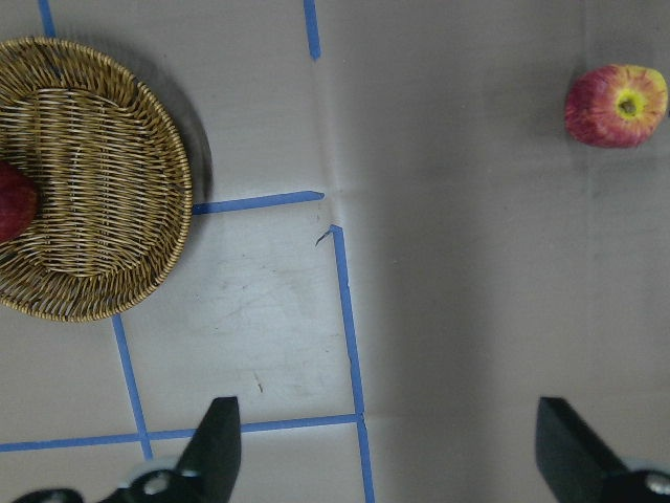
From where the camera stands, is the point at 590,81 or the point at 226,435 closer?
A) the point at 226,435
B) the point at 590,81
A
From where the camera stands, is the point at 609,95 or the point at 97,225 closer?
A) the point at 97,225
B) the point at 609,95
B
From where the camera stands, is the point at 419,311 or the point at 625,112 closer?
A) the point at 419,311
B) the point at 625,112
B
